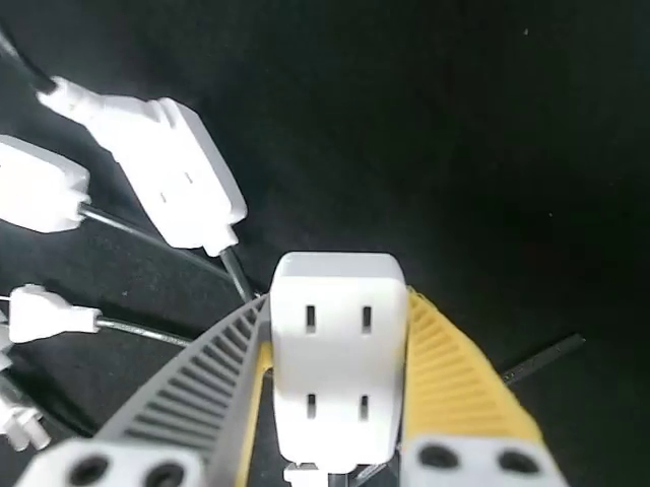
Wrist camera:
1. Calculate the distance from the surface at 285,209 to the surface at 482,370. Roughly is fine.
~4in
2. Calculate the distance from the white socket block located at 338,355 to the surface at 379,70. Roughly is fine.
~4in
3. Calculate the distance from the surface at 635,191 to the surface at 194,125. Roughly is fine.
~6in
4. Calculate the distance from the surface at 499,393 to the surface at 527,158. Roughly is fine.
~4in
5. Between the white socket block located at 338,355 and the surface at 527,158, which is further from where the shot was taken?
The surface at 527,158
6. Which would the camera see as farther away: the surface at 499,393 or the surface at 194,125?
The surface at 194,125
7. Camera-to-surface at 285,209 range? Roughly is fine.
~7in
